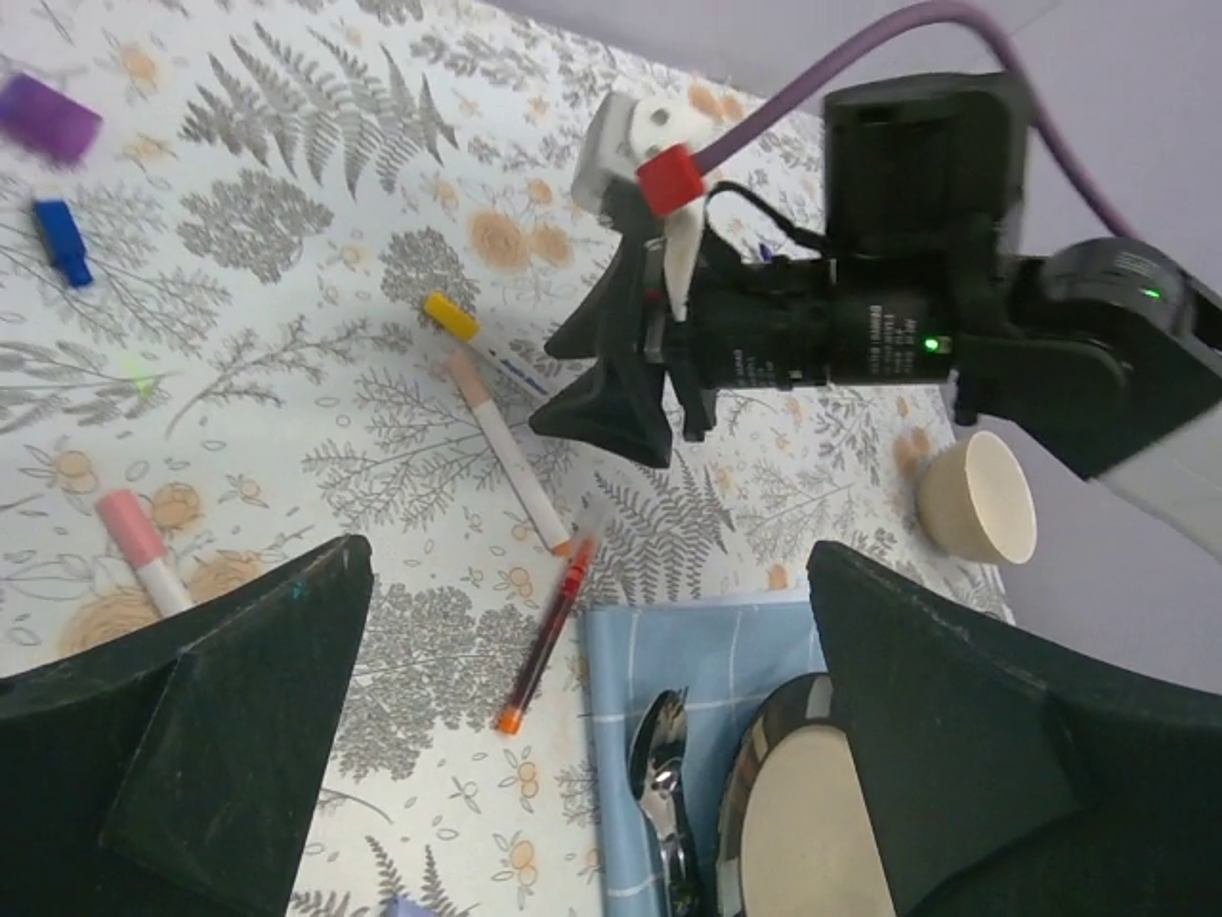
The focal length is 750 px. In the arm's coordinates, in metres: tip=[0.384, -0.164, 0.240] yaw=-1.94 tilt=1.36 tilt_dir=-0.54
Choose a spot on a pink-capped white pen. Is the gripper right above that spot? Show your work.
Pink-capped white pen: at (128, 526)
Going straight down, the gripper lands at: (270, 677)
Offset right in the picture ≈ -0.065 m
Offset up in the picture ≈ 0.048 m
Picture right, in the arm's axes = (cos(yaw), sin(yaw)) = (cos(-1.94), sin(-1.94)) = (-0.361, -0.933)
Picture up, in the arm's axes = (-sin(yaw), cos(yaw)) = (0.933, -0.361)
Move = offset right × picture right + offset up × picture up = -0.065 × (-0.361, -0.933) + 0.048 × (0.933, -0.361) = (0.068, 0.043) m
Goal = tip + move = (0.384, -0.164) + (0.068, 0.043) = (0.452, -0.121) m
Length of the move = √(0.068² + 0.043²) = 0.080 m
Lined up (within 0.02 m)? 0.080 ≥ 0.02, so no
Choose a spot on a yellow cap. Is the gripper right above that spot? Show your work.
Yellow cap: at (440, 306)
Going straight down, the gripper lands at: (270, 677)
Offset right in the picture ≈ 0.049 m
Offset up in the picture ≈ 0.196 m
Picture right, in the arm's axes = (cos(yaw), sin(yaw)) = (cos(-1.94), sin(-1.94)) = (-0.361, -0.933)
Picture up, in the arm's axes = (-sin(yaw), cos(yaw)) = (0.933, -0.361)
Move = offset right × picture right + offset up × picture up = 0.049 × (-0.361, -0.933) + 0.196 × (0.933, -0.361) = (0.165, -0.116) m
Goal = tip + move = (0.384, -0.164) + (0.165, -0.116) = (0.549, -0.280) m
Length of the move = √(0.165² + (-0.116)²) = 0.202 m
Lined up (within 0.02 m)? 0.202 ≥ 0.02, so no
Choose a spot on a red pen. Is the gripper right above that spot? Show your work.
Red pen: at (575, 577)
Going straight down, the gripper lands at: (270, 677)
Offset right in the picture ≈ 0.144 m
Offset up in the picture ≈ 0.064 m
Picture right, in the arm's axes = (cos(yaw), sin(yaw)) = (cos(-1.94), sin(-1.94)) = (-0.361, -0.933)
Picture up, in the arm's axes = (-sin(yaw), cos(yaw)) = (0.933, -0.361)
Move = offset right × picture right + offset up × picture up = 0.144 × (-0.361, -0.933) + 0.064 × (0.933, -0.361) = (0.008, -0.157) m
Goal = tip + move = (0.384, -0.164) + (0.008, -0.157) = (0.392, -0.321) m
Length of the move = √(0.008² + (-0.157)²) = 0.157 m
Lined up (within 0.02 m)? 0.157 ≥ 0.02, so no
